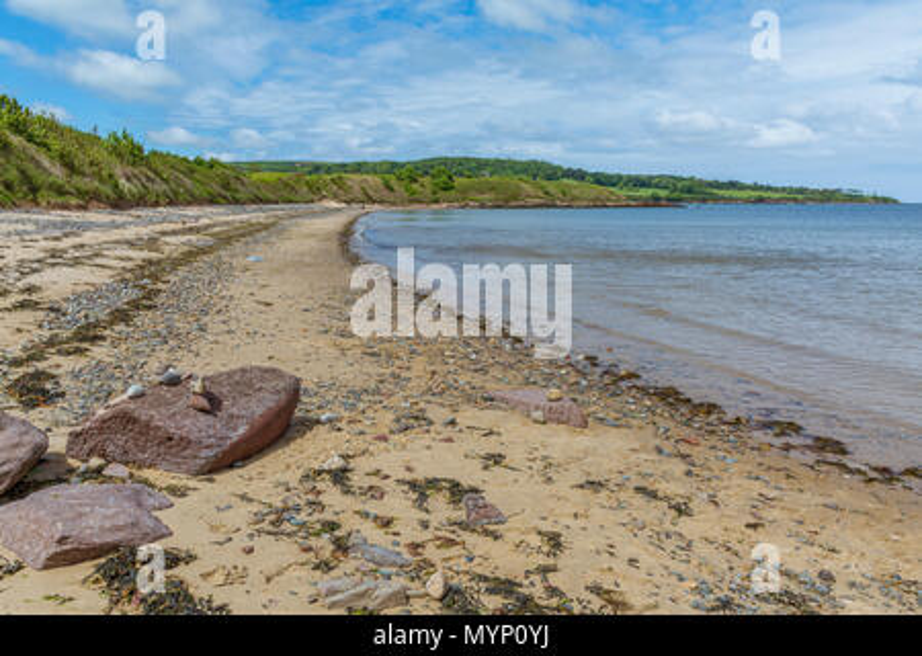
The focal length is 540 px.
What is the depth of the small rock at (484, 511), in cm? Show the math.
Edge pixels: (464, 515), (505, 515)
True size ~ 34.6 cm
Size in pixels = 505 - 464 = 41 px
Distance from the camera = focal length * true size / size in pixels = 540 * 34.6 / 41 = 455.7 cm
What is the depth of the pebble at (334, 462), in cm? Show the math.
Edge pixels: (316, 467), (349, 465)
True size ~ 31.5 cm
Size in pixels = sqrt((349 - 316)**2 + (467 - 465)**2) = 33 px
Distance from the camera = focal length * true size / size in pixels = 540 * 31.5 / 33 = 515.5 cm
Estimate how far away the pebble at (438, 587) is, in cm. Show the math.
Edge pixels: (437, 570), (437, 600)
True size ~ 18.8 cm
Size in pixels = 600 - 570 = 30 px
Distance from the camera = focal length * true size / size in pixels = 540 * 18.8 / 30 = 338.4 cm
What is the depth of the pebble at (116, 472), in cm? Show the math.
Edge pixels: (102, 470), (132, 476)
True size ~ 26.3 cm
Size in pixels = sqrt((132 - 102)**2 + (476 - 470)**2) = 31 px
Distance from the camera = focal length * true size / size in pixels = 540 * 26.3 / 31 = 458.1 cm
